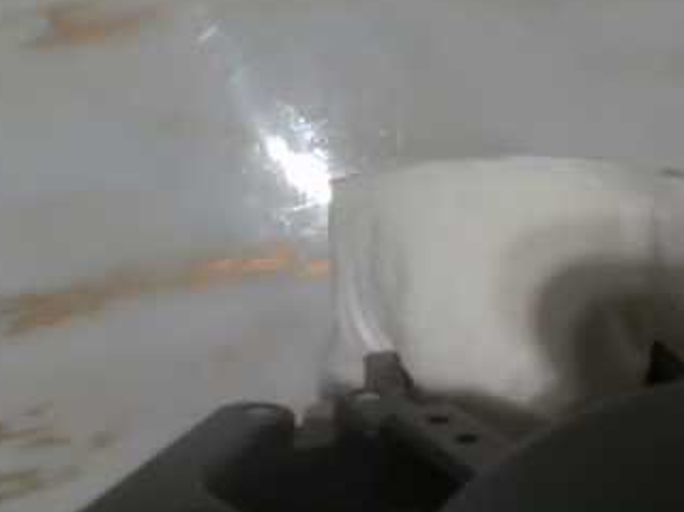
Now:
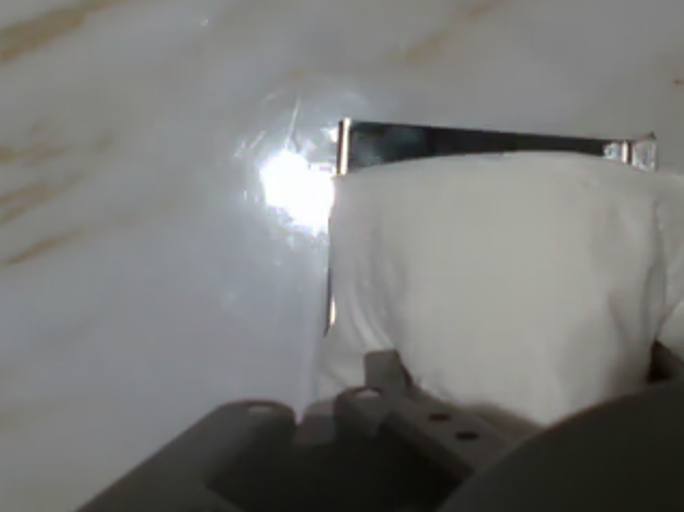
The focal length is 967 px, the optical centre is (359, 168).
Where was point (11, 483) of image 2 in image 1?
out of view
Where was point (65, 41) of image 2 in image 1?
[84, 323]
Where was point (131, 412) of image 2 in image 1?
out of view
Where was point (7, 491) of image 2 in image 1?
out of view
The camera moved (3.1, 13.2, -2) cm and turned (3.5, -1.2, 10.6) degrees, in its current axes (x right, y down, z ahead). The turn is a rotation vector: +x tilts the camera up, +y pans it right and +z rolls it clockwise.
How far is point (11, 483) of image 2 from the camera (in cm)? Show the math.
Match in image 1: out of view, so can't triangulate
Depth: about 32.7 cm
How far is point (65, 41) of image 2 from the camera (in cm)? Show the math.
Match in image 1: (84, 323)
Lens distortion: small
Corrected for the turn = (84, 323) rotated by (-3.5, 1.2, -10.6) degrees = (141, 430)
Shift in y = 430 - 41 = 389 px
Pixels from centre = 430 - 168 = 262 px
Depth = (focal length * move down - pixels from centre * move ahead) / shift = (967 * 13.2 - 262 * (-2)) / 389 = (12764.4 - (-524)) / 389 = 13288.4 / 389 = 34.2 cm
